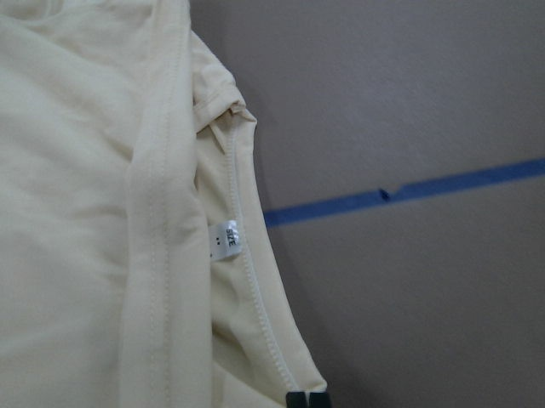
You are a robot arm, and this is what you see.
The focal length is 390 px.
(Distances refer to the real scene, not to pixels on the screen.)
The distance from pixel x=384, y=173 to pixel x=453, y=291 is 7.1 cm.
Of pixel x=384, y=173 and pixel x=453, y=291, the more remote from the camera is pixel x=384, y=173.
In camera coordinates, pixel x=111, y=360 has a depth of 19.7 cm.
